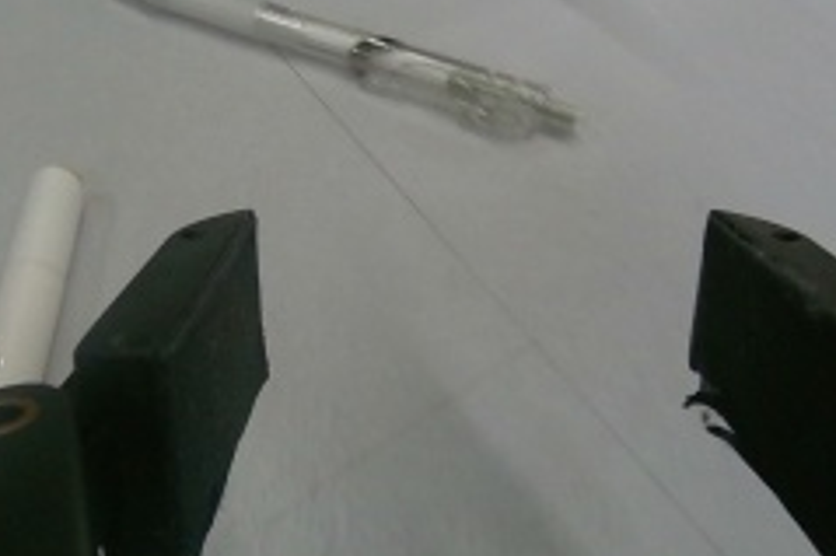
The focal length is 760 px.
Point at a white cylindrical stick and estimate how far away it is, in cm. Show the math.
Location: (29, 298)
Edge pixels: (6, 277), (60, 291)
Size in the image = √((60 − 6)² + (291 − 277)²) = 56 px
True size ≈ 1.1 cm
Depth = focal length × true size / size in the image = 760 × 1.1 / 56 = 14.9 cm
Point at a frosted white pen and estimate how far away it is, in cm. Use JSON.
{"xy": [508, 106], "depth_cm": 20.5}
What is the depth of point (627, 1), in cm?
24.2
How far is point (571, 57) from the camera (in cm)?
22.5
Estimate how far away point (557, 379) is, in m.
0.165
